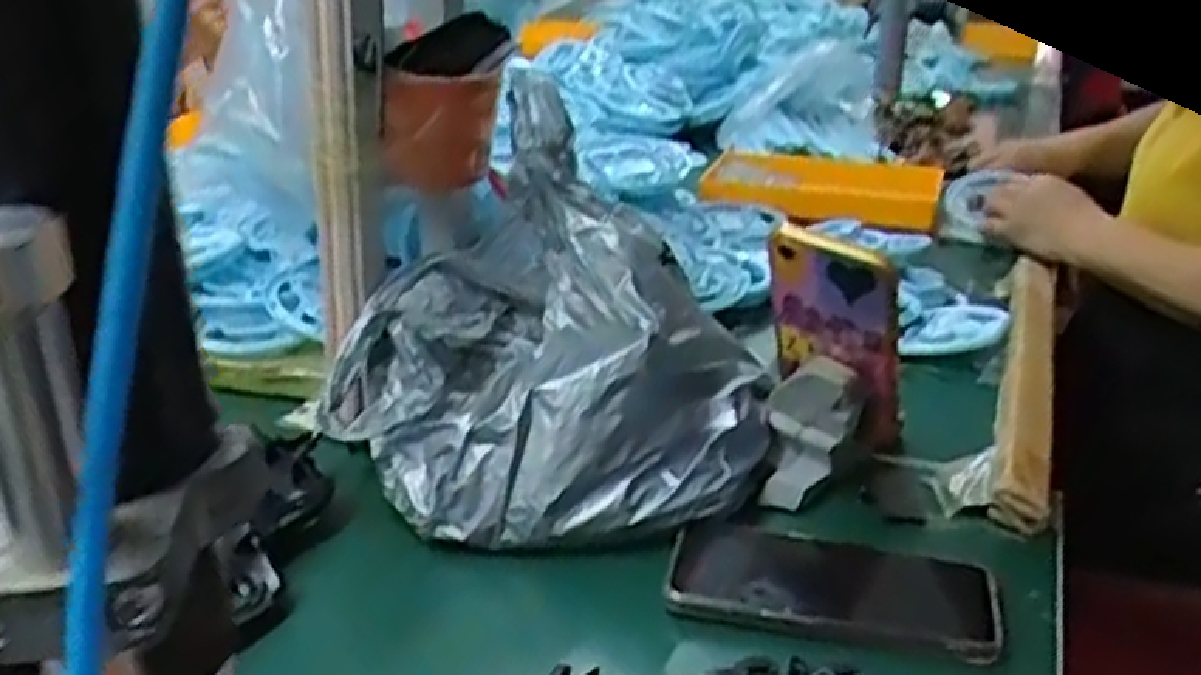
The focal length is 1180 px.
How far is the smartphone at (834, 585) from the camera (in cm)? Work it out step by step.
Opposite edges: (669, 564), (1002, 619)
Physical span across the view: about 16.9 cm
Span in pixels = sqrt((1002 - 669)^2 + (619 - 564)^2) = 338 px
Depth = focal length * physical span / span in pixels = 1180 * 16.9 / 338 = 59.0 cm
